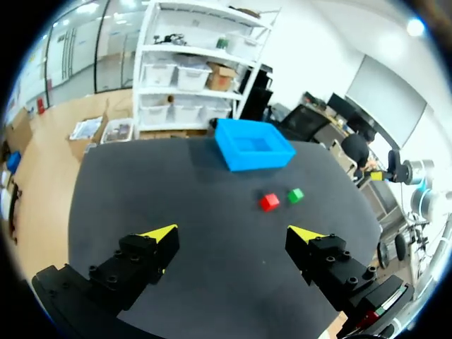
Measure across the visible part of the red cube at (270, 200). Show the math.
True span ≈ 4.5 cm
Edge pixels: (261, 206), (277, 197)
Span in pixels = √((277 − 261)² + (206 − 197)²) = 18 px
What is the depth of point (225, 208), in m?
0.321
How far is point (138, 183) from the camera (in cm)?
27.9
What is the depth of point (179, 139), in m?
0.428
